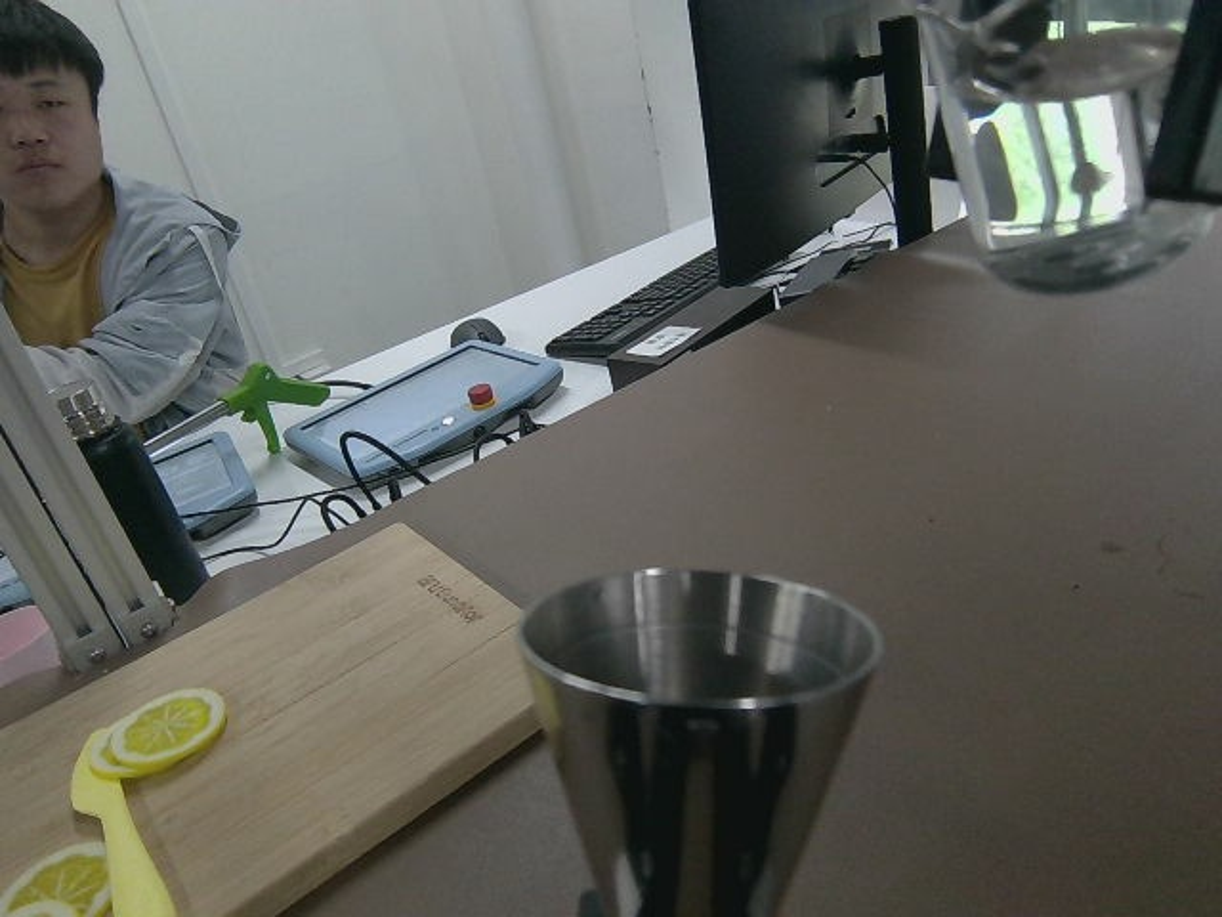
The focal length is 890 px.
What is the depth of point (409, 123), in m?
2.580
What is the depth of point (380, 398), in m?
1.129
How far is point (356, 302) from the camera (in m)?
2.631
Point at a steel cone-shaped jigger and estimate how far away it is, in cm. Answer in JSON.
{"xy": [732, 755], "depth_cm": 9.9}
